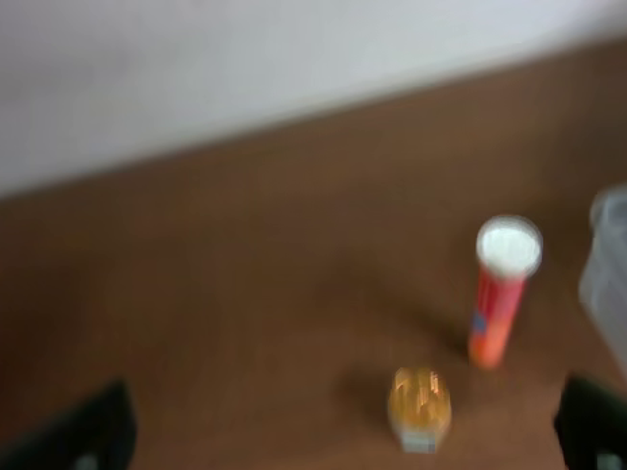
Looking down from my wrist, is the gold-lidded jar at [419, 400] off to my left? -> no
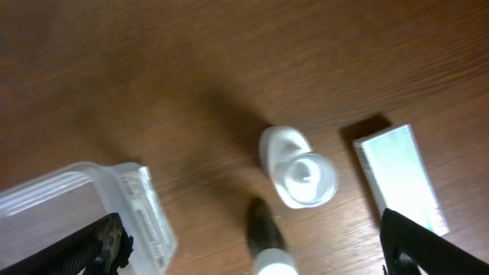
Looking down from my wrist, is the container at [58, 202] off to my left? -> yes
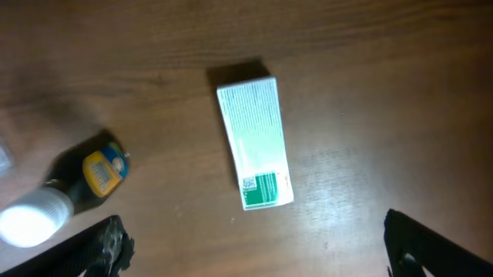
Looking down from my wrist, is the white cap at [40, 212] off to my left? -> yes
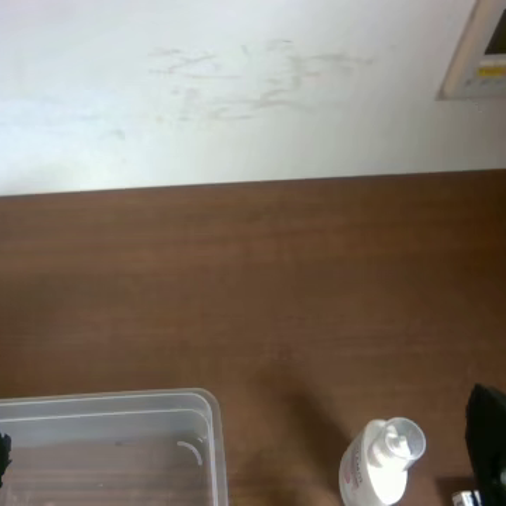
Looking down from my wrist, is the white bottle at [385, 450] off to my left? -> no
